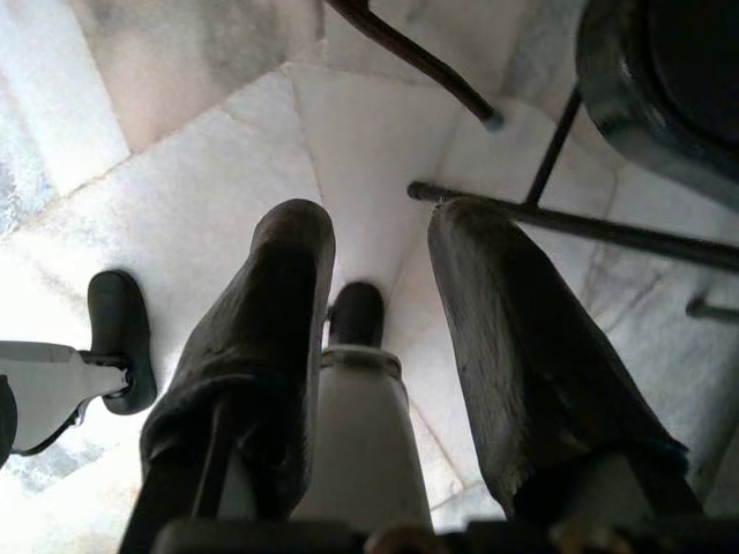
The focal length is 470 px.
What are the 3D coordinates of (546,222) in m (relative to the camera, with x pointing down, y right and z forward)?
(-0.048, 0.174, 0.456)

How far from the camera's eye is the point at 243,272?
8.3 centimetres

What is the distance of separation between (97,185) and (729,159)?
67.7 cm

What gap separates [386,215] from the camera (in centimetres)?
63.3

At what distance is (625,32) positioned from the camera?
0.244 meters

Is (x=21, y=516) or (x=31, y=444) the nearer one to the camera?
(x=31, y=444)

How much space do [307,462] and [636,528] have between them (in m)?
0.052

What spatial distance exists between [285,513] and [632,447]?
0.060 m

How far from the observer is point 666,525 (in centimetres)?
6.0

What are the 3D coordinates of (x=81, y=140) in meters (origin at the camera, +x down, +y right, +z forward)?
(-0.175, -0.385, 0.622)

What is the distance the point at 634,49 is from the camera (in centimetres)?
24.3

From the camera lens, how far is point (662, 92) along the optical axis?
0.245 metres

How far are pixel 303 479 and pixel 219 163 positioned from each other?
600 millimetres

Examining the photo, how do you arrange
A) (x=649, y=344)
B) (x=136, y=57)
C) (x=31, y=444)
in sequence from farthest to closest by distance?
1. (x=649, y=344)
2. (x=136, y=57)
3. (x=31, y=444)

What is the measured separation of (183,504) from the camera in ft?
0.209

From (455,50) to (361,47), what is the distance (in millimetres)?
124

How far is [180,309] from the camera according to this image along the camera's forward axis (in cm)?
63.8

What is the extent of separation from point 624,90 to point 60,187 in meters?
0.669

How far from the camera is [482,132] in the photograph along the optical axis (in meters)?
0.624

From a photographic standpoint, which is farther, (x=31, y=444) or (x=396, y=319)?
(x=396, y=319)

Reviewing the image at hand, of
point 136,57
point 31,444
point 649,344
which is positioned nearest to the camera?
point 31,444

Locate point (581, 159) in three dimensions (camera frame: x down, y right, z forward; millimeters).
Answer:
(-150, 288, 629)

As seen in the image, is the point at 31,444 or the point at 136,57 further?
the point at 136,57
